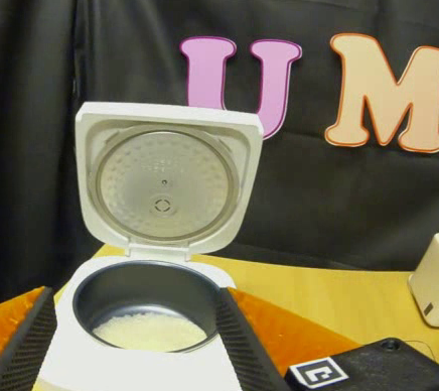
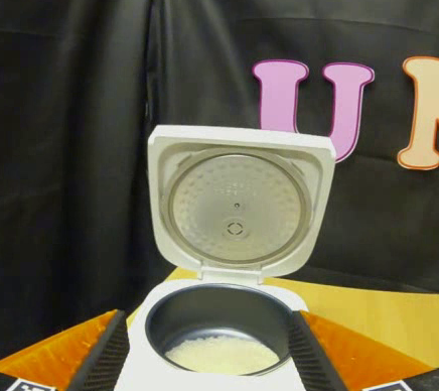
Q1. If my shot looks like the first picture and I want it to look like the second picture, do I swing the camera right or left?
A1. left

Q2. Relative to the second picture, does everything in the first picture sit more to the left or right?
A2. left

